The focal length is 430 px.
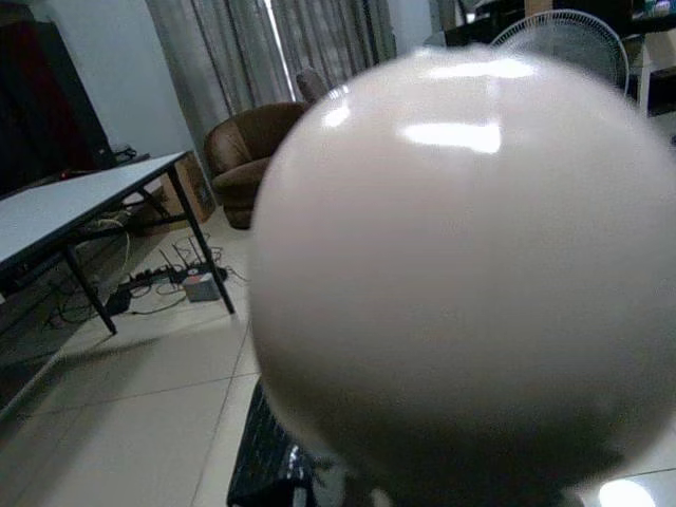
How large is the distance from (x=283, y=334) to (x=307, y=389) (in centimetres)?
1.0

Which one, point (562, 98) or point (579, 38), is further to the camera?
point (579, 38)

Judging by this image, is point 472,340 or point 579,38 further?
point 579,38

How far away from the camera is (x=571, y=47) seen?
1210mm

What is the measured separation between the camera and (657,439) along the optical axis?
8.1cm

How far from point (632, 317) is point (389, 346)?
0.036 metres

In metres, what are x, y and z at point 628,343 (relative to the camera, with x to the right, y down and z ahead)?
(0.043, 0.014, 0.063)

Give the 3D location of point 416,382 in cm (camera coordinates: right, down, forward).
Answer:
(1.1, 1.9, 6.1)

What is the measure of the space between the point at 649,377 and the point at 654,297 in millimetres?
13

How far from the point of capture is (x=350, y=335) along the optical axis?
2.50 inches

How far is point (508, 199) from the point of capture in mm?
62

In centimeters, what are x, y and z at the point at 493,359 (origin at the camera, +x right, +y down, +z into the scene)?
(2.2, 1.5, 6.1)

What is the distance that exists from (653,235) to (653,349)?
18 mm

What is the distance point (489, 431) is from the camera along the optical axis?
0.064m

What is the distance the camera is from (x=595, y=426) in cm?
6.6

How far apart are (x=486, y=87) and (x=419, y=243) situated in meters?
0.030

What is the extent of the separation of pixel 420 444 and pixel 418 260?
1.11 inches

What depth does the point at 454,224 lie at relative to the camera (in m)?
0.062

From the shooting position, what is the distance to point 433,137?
0.066m

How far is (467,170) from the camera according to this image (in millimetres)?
63
